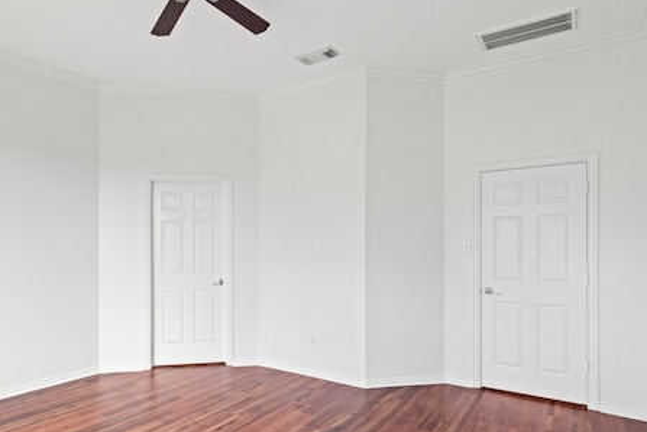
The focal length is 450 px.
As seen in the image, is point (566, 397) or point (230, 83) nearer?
point (566, 397)

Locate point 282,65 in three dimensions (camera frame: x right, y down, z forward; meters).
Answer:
(-0.41, -1.42, 4.38)

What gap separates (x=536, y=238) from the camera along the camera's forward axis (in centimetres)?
421

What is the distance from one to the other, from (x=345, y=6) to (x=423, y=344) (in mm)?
3087

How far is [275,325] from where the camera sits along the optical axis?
16.0ft

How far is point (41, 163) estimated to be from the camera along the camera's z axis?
13.3 feet

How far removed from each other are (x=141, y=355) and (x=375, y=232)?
2.80m

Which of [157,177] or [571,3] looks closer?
[571,3]

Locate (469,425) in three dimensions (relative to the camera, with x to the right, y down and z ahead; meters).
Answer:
(1.10, 1.60, 3.45)

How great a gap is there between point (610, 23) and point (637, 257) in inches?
70.9

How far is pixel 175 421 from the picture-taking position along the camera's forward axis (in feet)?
10.7

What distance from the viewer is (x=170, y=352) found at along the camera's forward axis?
4.74 meters

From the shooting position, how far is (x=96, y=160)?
4.56 meters

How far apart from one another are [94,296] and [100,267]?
31 cm

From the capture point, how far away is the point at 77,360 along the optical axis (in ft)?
13.8

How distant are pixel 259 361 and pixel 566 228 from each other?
3.29m

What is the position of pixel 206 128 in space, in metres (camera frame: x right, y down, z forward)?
(-1.32, -0.97, 4.97)

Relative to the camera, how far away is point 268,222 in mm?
5010

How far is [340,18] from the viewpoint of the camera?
3.51 meters

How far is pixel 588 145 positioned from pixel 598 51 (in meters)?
0.77
